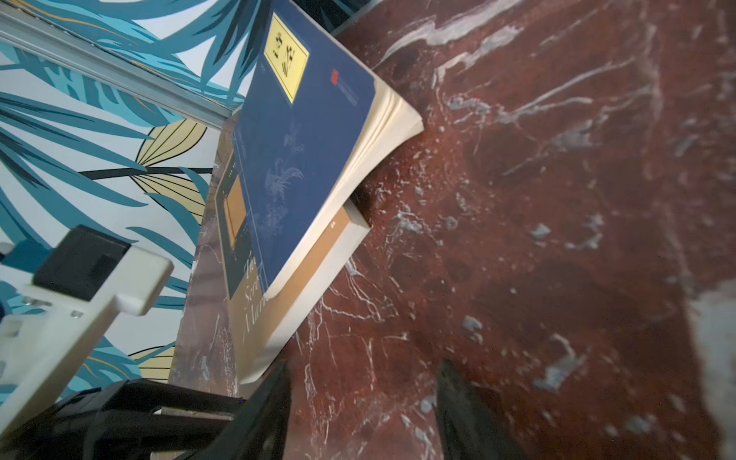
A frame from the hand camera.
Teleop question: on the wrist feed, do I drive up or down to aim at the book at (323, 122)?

up

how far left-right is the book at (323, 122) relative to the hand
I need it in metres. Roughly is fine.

0.02 m to the left

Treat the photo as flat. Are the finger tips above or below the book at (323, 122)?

below

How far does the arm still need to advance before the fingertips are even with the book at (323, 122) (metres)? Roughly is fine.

0.08 m

